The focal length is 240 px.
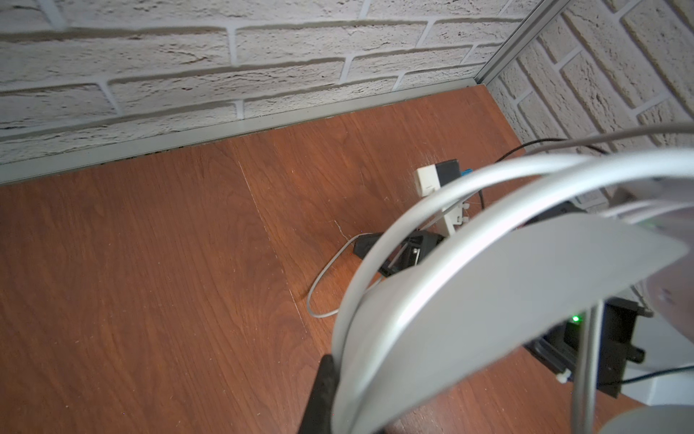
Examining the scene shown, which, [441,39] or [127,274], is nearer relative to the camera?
[127,274]

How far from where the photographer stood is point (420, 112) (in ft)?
1.581

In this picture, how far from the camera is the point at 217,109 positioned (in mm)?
343

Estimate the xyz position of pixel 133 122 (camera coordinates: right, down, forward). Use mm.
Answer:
(-256, -120, 302)

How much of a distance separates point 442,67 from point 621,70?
30.0 cm

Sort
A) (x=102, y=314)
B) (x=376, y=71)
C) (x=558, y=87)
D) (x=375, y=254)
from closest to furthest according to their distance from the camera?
(x=375, y=254), (x=102, y=314), (x=376, y=71), (x=558, y=87)

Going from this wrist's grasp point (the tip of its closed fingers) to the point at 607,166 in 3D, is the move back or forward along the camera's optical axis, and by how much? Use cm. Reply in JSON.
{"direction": "back", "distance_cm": 3.9}

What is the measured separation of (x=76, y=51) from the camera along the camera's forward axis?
0.221 metres

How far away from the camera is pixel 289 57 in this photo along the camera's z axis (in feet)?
1.078

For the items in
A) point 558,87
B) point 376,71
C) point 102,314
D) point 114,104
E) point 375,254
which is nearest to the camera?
point 375,254

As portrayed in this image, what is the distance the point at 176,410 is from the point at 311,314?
15.7cm

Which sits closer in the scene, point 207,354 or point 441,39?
point 207,354

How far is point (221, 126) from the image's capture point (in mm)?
361

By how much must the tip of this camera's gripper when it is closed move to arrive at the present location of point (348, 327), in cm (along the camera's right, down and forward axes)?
(0.3, -1.6, -0.5)

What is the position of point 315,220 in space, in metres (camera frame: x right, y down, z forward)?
(-0.037, -0.007, 0.346)

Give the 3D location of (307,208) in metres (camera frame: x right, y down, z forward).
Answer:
(-0.048, -0.023, 0.348)

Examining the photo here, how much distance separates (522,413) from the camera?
360 mm

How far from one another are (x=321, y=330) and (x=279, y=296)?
66mm

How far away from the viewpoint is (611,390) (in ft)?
0.718

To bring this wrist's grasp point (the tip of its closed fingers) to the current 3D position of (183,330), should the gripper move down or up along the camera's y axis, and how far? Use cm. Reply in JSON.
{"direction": "down", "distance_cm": 5.4}

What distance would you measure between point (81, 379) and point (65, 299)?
0.242 feet

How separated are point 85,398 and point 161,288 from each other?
4.04 inches

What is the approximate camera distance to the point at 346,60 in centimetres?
37.8

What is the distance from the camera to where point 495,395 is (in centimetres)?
35.5

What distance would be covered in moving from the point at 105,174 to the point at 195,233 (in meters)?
0.118

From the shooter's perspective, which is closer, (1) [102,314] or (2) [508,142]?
(1) [102,314]

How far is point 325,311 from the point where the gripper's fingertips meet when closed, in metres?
0.227
